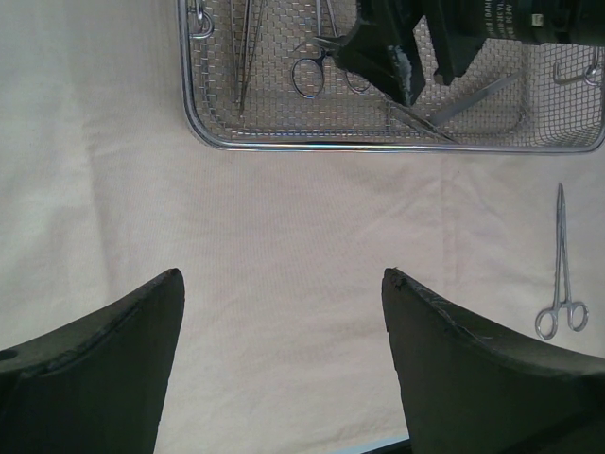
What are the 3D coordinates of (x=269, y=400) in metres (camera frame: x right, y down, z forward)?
(-0.027, 0.142, 0.329)

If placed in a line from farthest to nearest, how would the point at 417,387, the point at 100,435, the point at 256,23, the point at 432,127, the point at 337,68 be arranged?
the point at 432,127
the point at 337,68
the point at 256,23
the point at 417,387
the point at 100,435

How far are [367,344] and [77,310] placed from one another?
0.762 feet

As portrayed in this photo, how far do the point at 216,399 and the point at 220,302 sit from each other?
77mm

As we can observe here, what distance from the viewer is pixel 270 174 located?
316 mm

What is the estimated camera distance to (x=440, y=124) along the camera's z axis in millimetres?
367

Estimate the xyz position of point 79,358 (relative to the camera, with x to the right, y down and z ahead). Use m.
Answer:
(-0.041, 0.024, 0.073)

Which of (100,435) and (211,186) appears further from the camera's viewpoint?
(211,186)

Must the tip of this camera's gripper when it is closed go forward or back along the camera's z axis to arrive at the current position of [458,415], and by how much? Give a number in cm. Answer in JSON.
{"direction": "back", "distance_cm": 6.4}

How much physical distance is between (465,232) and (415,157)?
89 mm

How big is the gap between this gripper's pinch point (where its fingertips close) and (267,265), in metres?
0.173

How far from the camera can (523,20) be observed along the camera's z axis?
0.194 m

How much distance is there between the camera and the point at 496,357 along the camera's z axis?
0.072 meters

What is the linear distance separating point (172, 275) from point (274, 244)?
0.187 meters

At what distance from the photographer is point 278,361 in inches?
12.98

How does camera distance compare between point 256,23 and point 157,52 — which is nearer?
point 157,52

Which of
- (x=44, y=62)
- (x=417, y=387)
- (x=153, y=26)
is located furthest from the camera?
(x=153, y=26)

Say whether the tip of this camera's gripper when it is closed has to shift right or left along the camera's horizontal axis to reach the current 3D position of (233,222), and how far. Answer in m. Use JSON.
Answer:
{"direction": "left", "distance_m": 0.045}

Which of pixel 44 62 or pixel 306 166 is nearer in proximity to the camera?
pixel 44 62

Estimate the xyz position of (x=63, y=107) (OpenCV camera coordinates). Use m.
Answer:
(-0.158, -0.079, 0.261)

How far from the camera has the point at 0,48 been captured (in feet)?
0.808

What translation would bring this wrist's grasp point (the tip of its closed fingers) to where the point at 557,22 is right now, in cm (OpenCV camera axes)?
(12.2, -11.1, 3.7)

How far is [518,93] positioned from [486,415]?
402 mm

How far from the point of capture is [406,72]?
24.8cm

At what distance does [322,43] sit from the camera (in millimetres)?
322

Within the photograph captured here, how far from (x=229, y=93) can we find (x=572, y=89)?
303 millimetres

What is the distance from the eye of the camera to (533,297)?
423 millimetres
